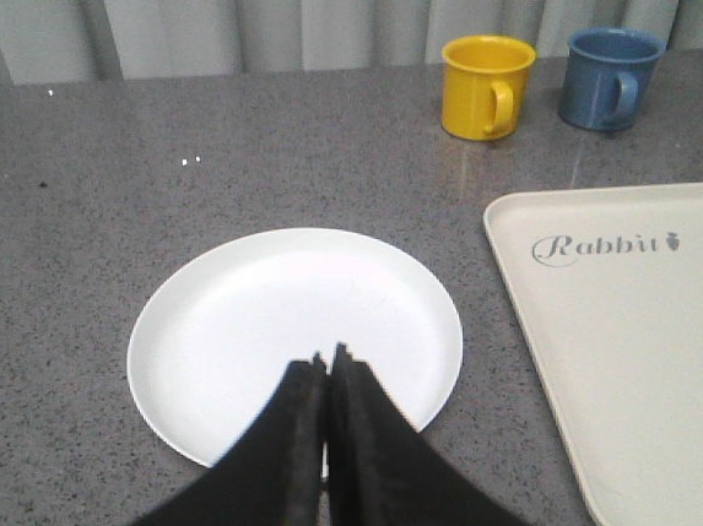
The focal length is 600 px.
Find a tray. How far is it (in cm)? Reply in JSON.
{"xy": [612, 270], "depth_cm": 38.5}
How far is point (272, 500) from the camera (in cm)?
7.0
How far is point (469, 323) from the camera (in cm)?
36.3
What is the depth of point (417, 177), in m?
0.487
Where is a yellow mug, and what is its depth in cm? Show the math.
Pixel: (468, 109)
Endpoints: (488, 36), (488, 139)
Apparent span = 139 - 36 = 103 px
Real span ~ 9.1 cm
Distance = focal length * real span / apparent span = 600 * 9.1 / 103 = 53.0 cm
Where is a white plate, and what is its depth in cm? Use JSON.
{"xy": [271, 299], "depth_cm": 38.4}
